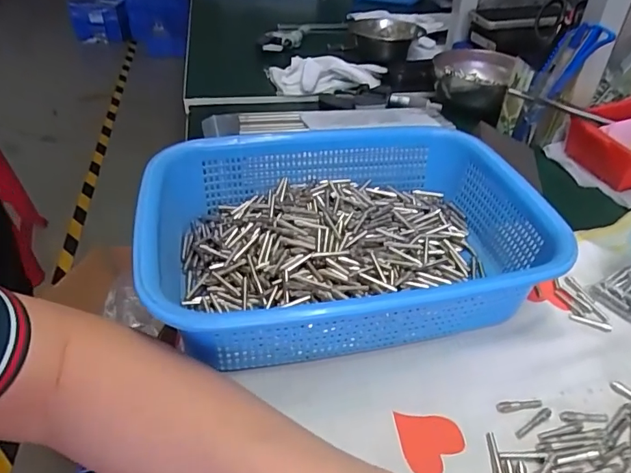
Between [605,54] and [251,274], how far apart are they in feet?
1.431

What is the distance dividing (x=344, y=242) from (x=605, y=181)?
1.049 feet

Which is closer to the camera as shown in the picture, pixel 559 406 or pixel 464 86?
pixel 559 406

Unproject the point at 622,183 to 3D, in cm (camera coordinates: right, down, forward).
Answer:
(31.8, -5.5, 47.5)

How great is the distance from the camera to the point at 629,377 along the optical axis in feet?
1.028

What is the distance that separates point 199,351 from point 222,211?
16.0 cm

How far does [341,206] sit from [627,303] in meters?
0.235

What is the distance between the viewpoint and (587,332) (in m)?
0.340

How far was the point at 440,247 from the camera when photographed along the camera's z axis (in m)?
0.389

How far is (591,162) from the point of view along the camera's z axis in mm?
514

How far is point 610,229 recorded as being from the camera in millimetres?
441

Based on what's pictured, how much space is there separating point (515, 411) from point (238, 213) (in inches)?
10.04

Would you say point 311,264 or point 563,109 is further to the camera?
point 563,109

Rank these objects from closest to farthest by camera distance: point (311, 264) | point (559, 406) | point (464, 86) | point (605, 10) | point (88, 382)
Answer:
point (88, 382) → point (559, 406) → point (311, 264) → point (605, 10) → point (464, 86)

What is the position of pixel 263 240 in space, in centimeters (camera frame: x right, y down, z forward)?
(-4.0, 0.3, 37.0)

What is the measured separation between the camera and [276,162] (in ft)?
1.362

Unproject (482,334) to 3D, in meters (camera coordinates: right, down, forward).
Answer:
(0.120, 0.071, 0.334)

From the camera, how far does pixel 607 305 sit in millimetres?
359

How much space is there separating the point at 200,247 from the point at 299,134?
0.128m

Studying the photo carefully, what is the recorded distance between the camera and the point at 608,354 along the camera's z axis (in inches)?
12.85

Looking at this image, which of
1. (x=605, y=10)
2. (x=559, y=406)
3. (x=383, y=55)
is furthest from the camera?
(x=383, y=55)

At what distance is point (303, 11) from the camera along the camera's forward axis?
3.996 feet

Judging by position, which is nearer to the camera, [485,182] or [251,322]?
[251,322]
